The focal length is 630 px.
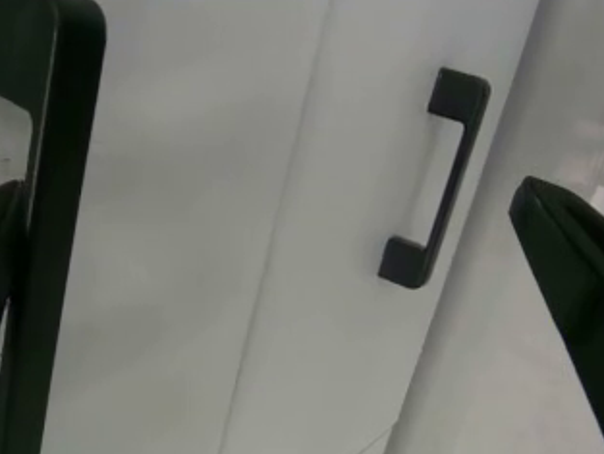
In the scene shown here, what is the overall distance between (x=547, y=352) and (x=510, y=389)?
37 millimetres

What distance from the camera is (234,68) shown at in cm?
18.9

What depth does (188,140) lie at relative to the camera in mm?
182

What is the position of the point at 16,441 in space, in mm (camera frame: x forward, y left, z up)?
(120, 57, -43)

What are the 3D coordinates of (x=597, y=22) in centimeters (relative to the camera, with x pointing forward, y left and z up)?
(40.7, -17.8, 12.4)

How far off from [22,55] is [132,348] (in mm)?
107

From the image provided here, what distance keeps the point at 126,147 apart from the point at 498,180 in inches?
12.98

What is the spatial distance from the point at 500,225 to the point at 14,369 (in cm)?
38.0

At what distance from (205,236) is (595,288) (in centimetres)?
12.5

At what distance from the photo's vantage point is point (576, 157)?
0.42 metres

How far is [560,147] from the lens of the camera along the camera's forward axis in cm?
42.1

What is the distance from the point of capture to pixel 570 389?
1.391 feet

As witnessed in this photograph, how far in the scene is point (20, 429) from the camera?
0.12 metres

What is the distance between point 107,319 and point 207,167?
55mm

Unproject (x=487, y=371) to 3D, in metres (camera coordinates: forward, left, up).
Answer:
(0.452, -0.128, -0.101)

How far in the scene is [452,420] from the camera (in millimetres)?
468

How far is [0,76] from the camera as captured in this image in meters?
0.11

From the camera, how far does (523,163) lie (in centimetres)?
43.4
